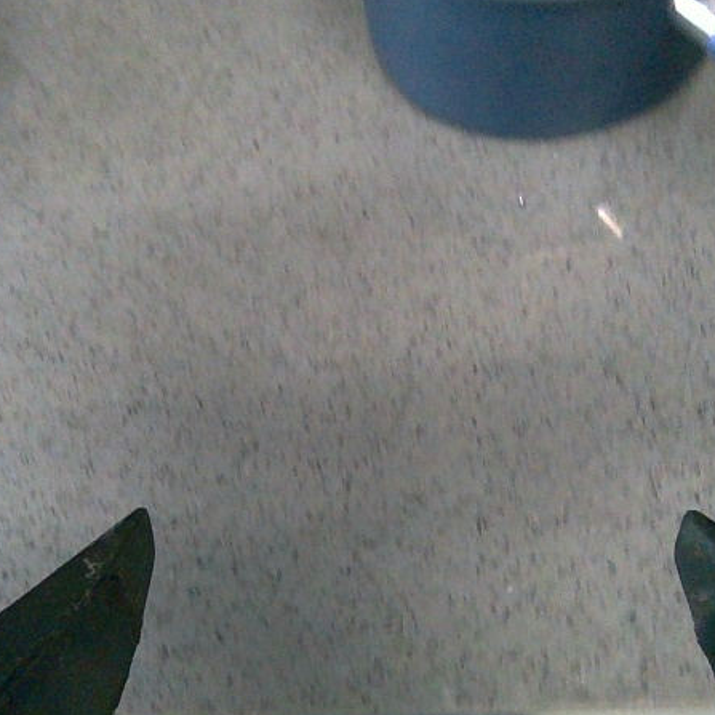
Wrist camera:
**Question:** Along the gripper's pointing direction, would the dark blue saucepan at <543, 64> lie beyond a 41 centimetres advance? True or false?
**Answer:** False

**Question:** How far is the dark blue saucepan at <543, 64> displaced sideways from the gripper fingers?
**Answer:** Right by 6.2 centimetres

